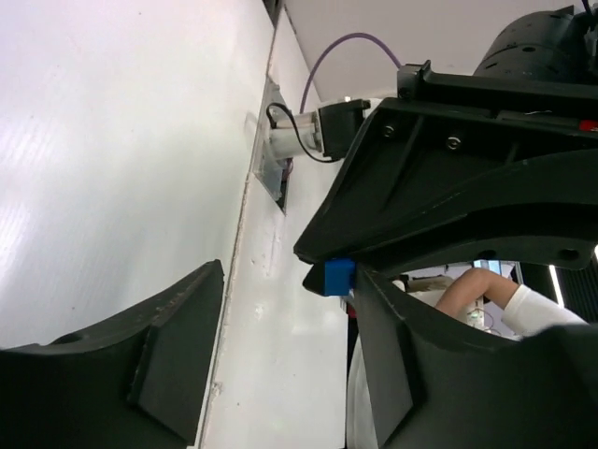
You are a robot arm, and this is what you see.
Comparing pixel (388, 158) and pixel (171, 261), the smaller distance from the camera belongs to pixel (388, 158).
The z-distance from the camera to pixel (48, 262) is 24.0 centimetres.
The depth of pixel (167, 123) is 36.7 centimetres.
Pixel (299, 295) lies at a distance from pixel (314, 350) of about 12.8 centimetres.
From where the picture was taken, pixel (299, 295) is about 66.1 centimetres away.
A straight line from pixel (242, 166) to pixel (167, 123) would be 15.6 centimetres long.
